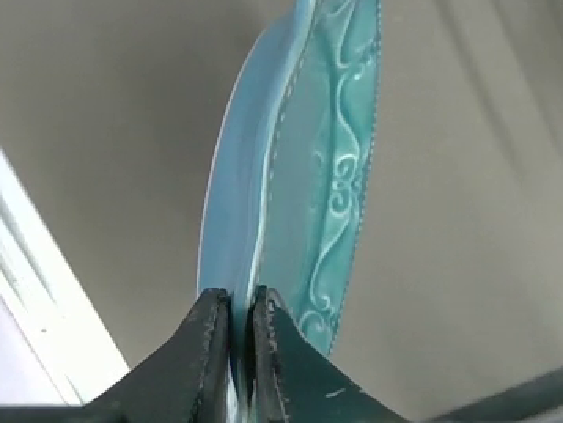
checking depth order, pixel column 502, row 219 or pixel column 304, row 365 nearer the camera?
I'd say pixel column 304, row 365.

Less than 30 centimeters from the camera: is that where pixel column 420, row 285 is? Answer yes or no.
no

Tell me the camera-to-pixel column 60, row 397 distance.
I'd estimate 44.4 centimeters.

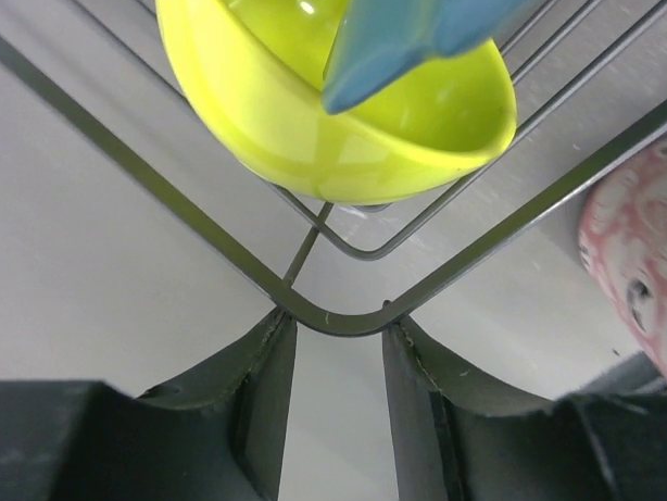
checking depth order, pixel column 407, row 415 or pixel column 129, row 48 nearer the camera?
I'd say pixel column 407, row 415.

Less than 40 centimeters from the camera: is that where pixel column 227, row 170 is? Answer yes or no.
yes

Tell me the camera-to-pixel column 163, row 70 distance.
I'd estimate 21.6 centimeters.

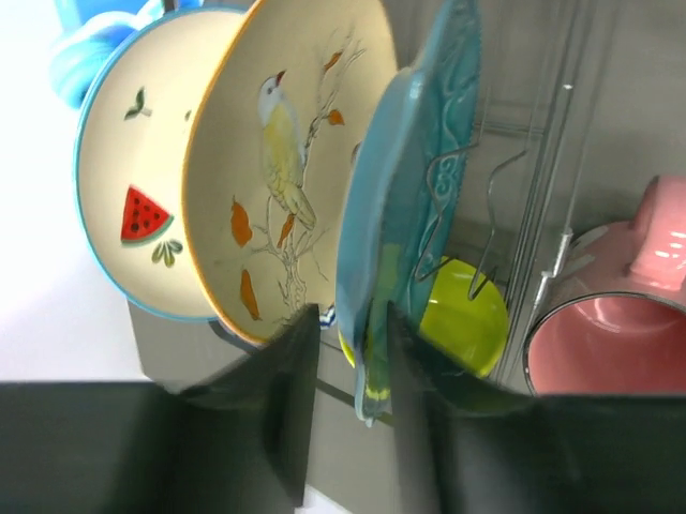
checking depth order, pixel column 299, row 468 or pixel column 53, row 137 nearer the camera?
I'd say pixel column 299, row 468.

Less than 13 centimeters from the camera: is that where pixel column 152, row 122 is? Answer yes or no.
no

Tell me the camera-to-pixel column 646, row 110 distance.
I'd estimate 24.3 centimeters.

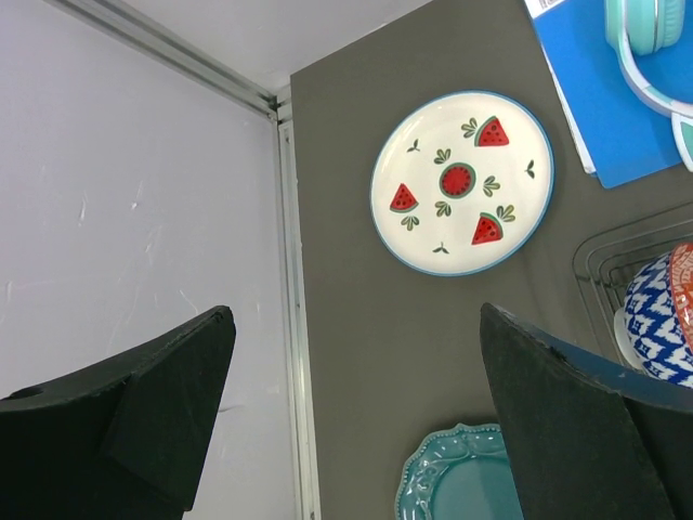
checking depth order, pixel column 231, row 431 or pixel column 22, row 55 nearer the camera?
I'd say pixel column 22, row 55.

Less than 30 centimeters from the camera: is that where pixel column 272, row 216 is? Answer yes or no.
no

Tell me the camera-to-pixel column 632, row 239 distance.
I'd estimate 38.0 centimeters.

